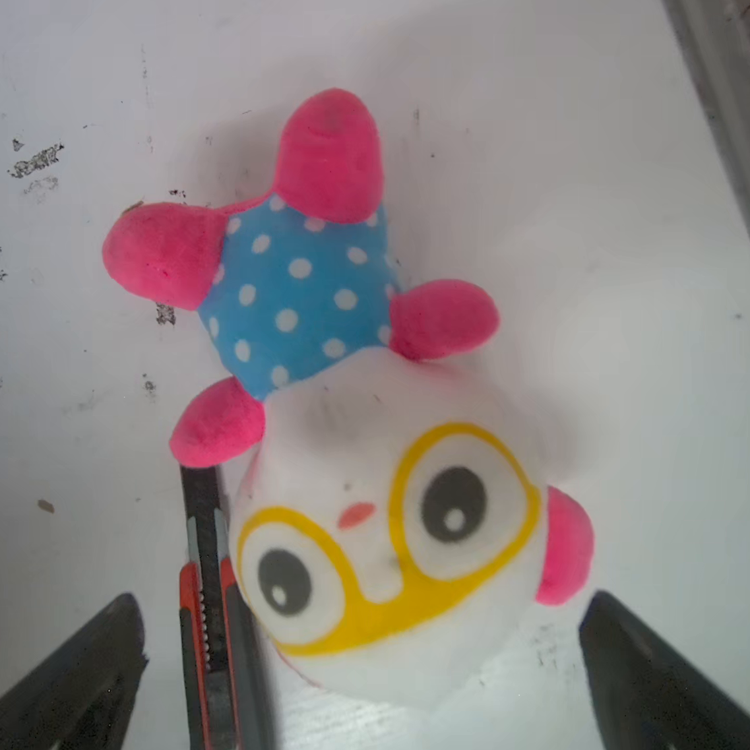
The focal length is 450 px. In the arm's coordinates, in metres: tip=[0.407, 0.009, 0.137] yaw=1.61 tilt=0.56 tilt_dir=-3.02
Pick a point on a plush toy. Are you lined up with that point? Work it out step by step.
Plush toy: pixel (404, 531)
Where the gripper would land: (364, 572)
Offset right in the picture ≈ 0.010 m
Offset up in the picture ≈ 0.011 m
Picture right, in the arm's axes = (cos(yaw), sin(yaw)) = (cos(1.61), sin(1.61)) = (-0.039, 0.999)
Picture up, in the arm's axes = (-sin(yaw), cos(yaw)) = (-0.999, -0.039)
Move = offset right × picture right + offset up × picture up = 0.010 × (-0.039, 0.999) + 0.011 × (-0.999, -0.039) = (-0.011, 0.010) m
New position = tip + move = (0.407, 0.009) + (-0.011, 0.010) = (0.396, 0.019) m
Length of the move = √((-0.011)² + 0.010²) = 0.015 m
Lined up (within 0.02 m)? 0.015 < 0.02, so yes
